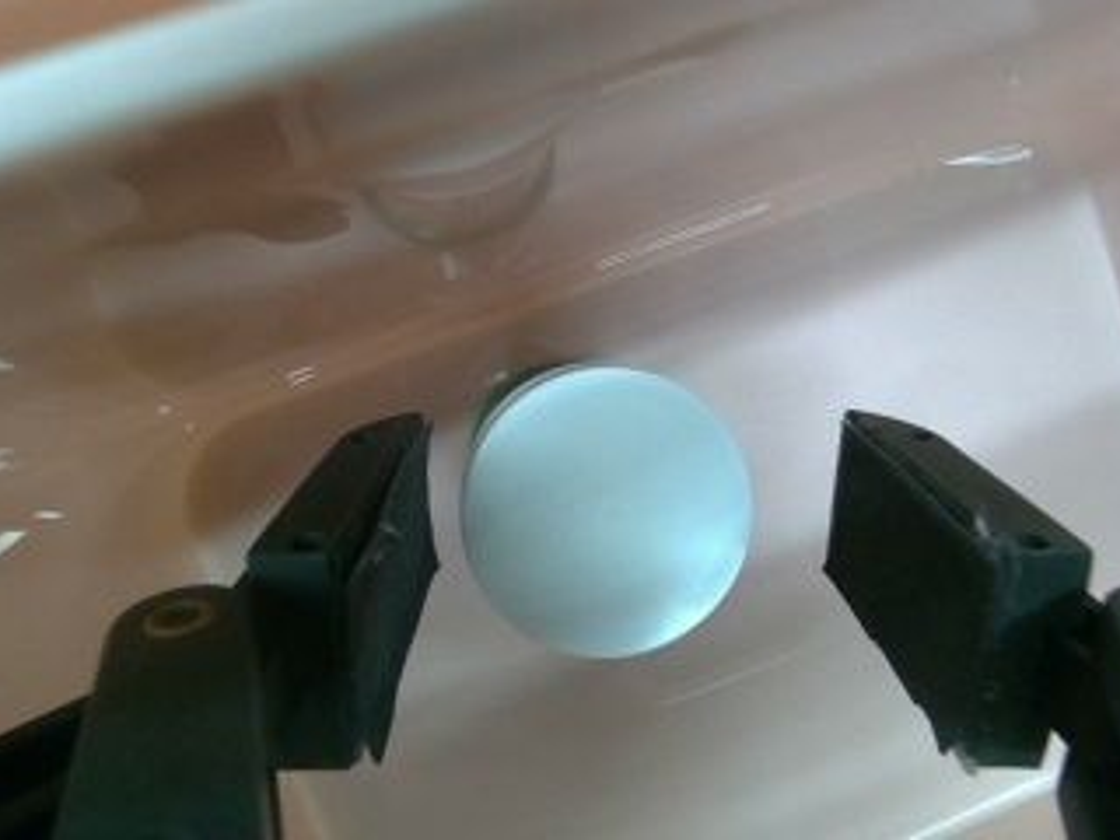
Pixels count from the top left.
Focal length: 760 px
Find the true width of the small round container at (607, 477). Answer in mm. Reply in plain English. I'd say 39 mm.
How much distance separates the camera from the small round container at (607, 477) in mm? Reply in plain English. The depth is 102 mm.
